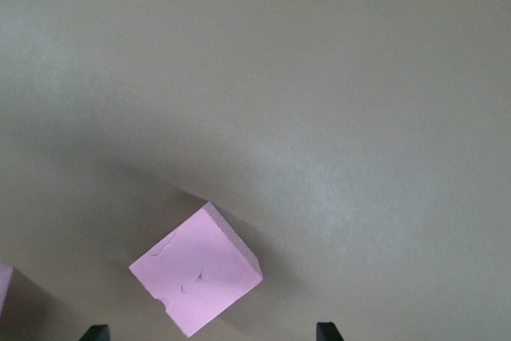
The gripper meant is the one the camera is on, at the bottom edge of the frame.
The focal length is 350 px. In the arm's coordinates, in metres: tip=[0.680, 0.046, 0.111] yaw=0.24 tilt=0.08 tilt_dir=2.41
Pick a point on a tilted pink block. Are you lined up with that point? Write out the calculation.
Tilted pink block: pixel (196, 269)
Spot straight below the gripper: (222, 293)
Offset right in the image ≈ -0.016 m
Offset up in the image ≈ 0.015 m
Image right, in the arm's axes = (cos(yaw), sin(yaw)) = (cos(0.24), sin(0.24)) = (0.971, 0.238)
Image up, in the arm's axes = (-sin(yaw), cos(yaw)) = (-0.238, 0.971)
Move = offset right × image right + offset up × image up = -0.016 × (0.971, 0.238) + 0.015 × (-0.238, 0.971) = (-0.019, 0.011) m
Target = tip + move = (0.680, 0.046) + (-0.019, 0.011) = (0.661, 0.057) m
Length of the move = √((-0.019)² + 0.011²) = 0.022 m
Lined up (within 0.02 m)? 0.022 ≥ 0.02, so no
